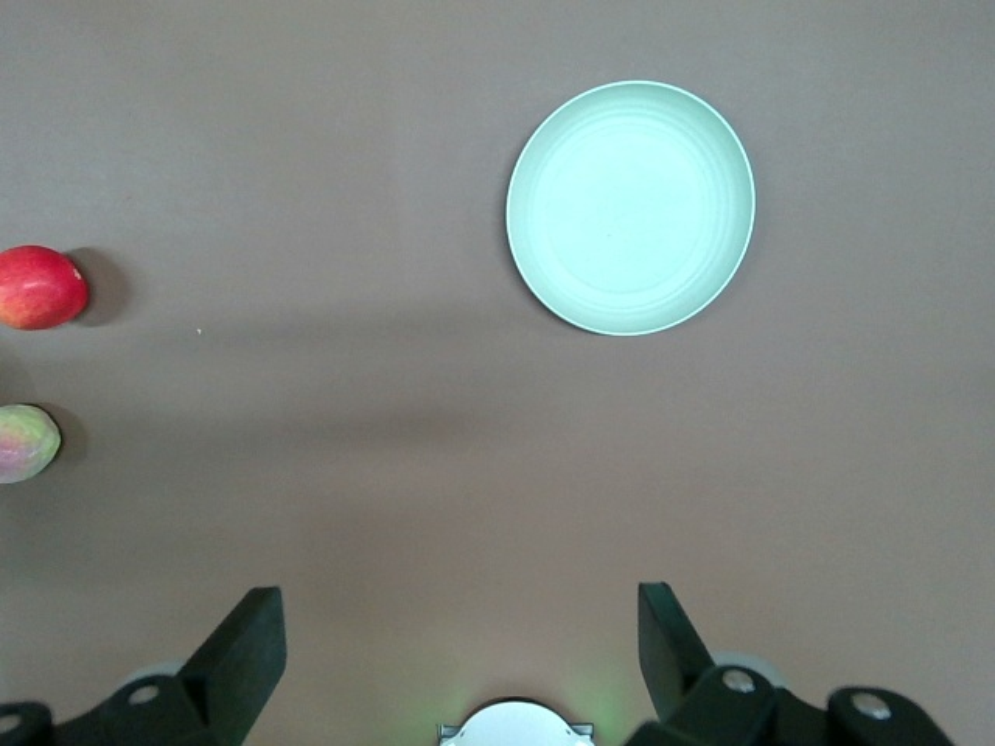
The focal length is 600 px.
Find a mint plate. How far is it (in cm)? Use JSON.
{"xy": [631, 209], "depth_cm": 55.4}
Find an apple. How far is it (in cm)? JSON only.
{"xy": [36, 288], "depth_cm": 53.1}
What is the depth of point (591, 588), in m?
0.66
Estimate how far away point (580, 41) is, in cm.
52.5
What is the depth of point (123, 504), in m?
0.65
